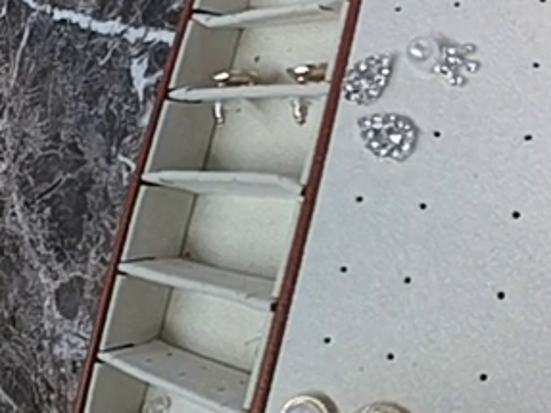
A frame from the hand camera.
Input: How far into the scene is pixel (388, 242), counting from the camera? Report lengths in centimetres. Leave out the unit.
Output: 12.5
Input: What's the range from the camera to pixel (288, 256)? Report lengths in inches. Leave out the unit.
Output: 5.5
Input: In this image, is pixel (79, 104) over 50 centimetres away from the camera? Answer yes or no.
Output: no
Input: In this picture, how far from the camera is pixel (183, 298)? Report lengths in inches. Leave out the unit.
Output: 7.2
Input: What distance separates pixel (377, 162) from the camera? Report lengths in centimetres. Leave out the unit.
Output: 13.2
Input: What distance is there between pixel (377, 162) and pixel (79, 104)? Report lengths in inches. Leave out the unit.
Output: 6.2
